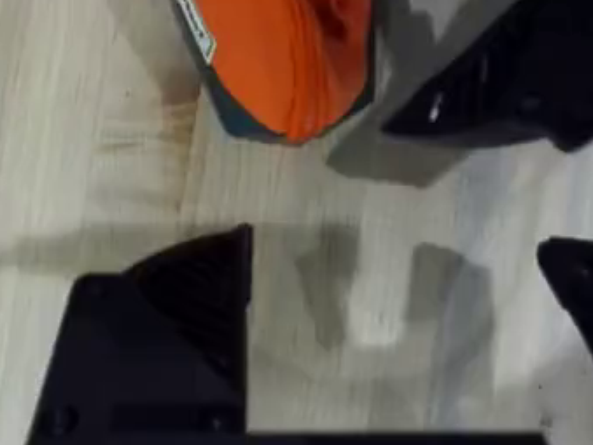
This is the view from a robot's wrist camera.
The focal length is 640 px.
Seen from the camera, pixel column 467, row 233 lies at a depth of 34 centimeters.
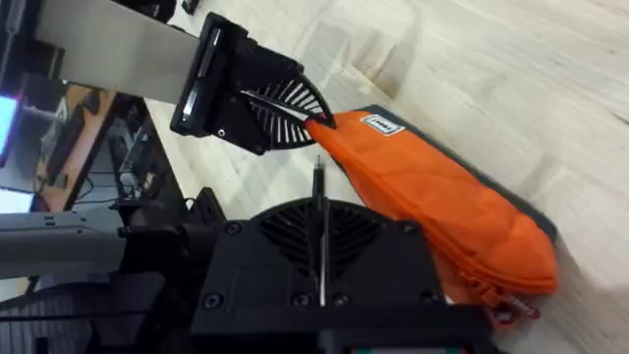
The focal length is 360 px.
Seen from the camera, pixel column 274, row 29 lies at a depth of 53 centimeters.
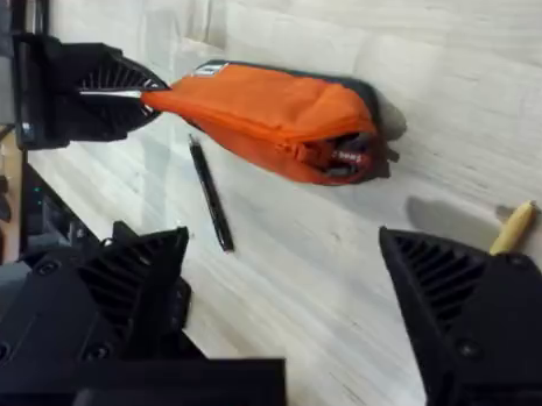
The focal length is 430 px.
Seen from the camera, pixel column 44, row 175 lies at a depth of 89 centimeters.
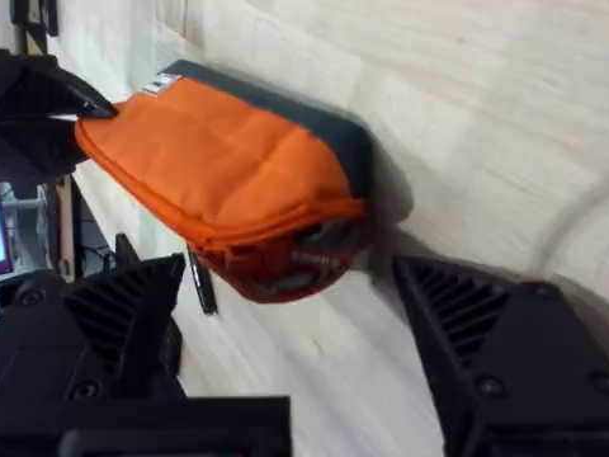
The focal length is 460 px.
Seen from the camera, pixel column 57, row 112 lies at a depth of 31 centimeters.
